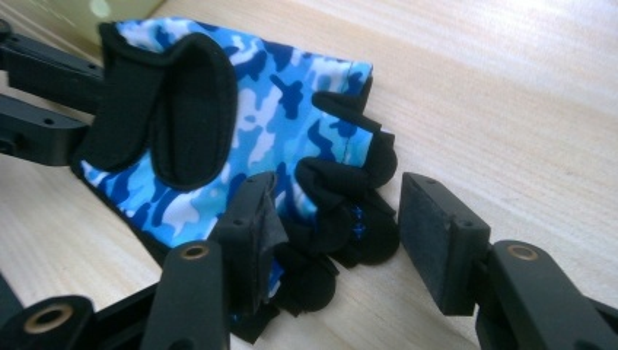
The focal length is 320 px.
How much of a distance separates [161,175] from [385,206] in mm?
84

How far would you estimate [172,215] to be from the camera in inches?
4.46

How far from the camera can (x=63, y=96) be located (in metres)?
0.14

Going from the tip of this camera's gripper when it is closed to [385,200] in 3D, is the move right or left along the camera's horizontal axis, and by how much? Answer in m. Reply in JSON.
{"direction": "right", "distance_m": 0.020}

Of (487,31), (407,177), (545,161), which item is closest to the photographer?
(407,177)

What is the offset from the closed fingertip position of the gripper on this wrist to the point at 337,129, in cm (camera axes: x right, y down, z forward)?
(0.1, -2.3, 0.1)

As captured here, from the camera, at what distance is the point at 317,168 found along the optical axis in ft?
0.36

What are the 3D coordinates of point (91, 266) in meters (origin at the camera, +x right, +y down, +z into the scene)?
(-0.098, 0.041, 0.141)

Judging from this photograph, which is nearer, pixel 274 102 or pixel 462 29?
pixel 274 102

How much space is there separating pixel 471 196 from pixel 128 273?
0.14 m

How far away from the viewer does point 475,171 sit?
118 millimetres

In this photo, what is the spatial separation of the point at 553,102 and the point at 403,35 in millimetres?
67

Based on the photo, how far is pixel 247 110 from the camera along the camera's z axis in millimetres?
119

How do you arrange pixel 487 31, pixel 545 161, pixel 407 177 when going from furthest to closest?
1. pixel 487 31
2. pixel 545 161
3. pixel 407 177

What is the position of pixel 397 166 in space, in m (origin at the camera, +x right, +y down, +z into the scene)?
(0.034, -0.003, 0.120)

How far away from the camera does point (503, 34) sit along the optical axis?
0.14 metres

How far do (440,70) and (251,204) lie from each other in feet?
0.35

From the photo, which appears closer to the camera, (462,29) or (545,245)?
(545,245)

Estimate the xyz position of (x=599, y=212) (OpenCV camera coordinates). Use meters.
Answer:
(0.096, 0.012, 0.104)

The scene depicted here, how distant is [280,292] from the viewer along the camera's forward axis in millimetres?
103

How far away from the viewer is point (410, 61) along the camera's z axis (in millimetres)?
140

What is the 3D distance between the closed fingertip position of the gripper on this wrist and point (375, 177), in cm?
1.7

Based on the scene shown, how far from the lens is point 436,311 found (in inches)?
4.11

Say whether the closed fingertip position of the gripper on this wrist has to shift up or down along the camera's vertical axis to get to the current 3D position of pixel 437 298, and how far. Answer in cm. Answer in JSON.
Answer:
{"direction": "down", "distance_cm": 2.3}

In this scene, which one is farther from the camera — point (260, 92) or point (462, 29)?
point (462, 29)

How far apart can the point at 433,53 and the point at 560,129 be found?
5.8 centimetres

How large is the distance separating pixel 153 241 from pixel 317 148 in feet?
0.22
